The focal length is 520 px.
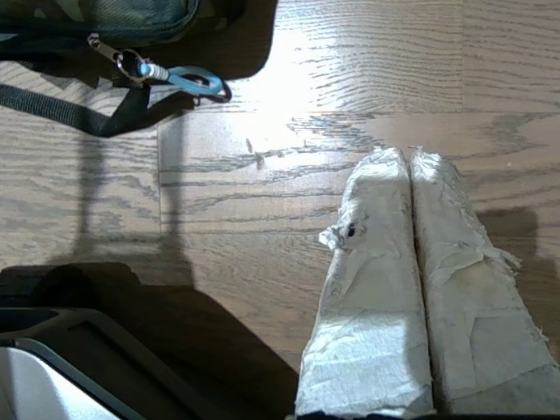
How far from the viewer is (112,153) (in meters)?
0.59

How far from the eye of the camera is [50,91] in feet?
1.94

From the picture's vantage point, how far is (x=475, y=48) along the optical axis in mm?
513

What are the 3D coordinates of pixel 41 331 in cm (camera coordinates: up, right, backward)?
(-9.2, -17.8, -42.3)

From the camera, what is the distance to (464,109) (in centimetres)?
52.2

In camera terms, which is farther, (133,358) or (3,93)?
(3,93)

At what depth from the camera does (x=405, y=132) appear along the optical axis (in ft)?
1.76

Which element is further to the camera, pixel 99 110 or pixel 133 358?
pixel 99 110

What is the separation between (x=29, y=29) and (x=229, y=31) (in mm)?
193

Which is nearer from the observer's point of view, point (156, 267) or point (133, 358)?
point (133, 358)

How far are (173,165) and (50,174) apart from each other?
0.14 metres

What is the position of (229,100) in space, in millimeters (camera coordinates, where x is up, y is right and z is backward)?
(117, -52, -566)

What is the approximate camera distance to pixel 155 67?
480 millimetres

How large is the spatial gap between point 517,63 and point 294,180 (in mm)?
268

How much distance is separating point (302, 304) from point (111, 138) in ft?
0.90

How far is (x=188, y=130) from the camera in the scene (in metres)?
0.58

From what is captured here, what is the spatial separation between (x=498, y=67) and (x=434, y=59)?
6.8 cm

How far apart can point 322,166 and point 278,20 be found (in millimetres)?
161

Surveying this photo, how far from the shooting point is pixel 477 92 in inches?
20.38

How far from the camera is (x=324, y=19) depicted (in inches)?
21.21

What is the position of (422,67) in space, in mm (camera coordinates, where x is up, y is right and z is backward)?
(151, 150, -525)
